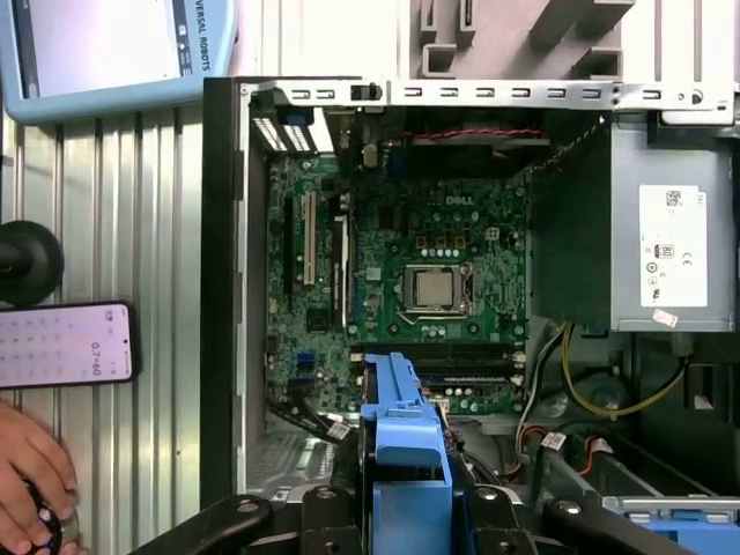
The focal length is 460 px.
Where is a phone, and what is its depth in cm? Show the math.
Position in the image: (58, 343)
Opposite edges: (64, 306), (69, 384)
Size in the image = √((69 − 64)² + (384 − 306)²) = 78 px
Actual size ≈ 7.6 cm
Distance from the camera = focal length × actual size / size in the image = 460 × 7.6 / 78 = 44.8 cm
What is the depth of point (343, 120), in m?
0.34
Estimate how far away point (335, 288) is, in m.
0.36
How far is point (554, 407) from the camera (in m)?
0.44
